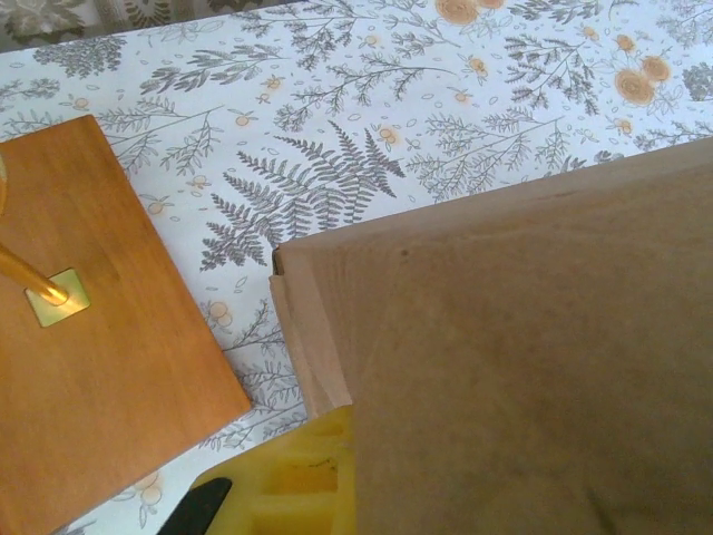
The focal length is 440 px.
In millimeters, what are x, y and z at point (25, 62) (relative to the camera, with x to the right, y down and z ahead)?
(-232, -142, 297)

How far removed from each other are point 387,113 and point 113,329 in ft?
0.795

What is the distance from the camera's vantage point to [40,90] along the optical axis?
292 millimetres

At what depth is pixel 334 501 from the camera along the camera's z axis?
0.058 metres

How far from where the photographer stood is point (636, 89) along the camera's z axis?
0.401m

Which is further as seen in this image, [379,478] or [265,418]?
[265,418]

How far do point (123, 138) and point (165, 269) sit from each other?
10.9cm

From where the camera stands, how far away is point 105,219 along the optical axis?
0.826 feet

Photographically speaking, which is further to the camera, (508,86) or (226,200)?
(508,86)

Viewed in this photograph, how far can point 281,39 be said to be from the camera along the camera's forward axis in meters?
0.346

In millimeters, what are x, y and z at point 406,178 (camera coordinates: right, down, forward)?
(34, -66, 320)

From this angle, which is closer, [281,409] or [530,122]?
[281,409]

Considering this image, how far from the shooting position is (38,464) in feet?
0.672

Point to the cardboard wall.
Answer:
(523, 368)

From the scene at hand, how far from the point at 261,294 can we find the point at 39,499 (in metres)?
0.145

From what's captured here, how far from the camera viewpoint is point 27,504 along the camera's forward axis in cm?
19.9

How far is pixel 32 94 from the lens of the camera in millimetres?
290

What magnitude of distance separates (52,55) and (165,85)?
0.258 feet
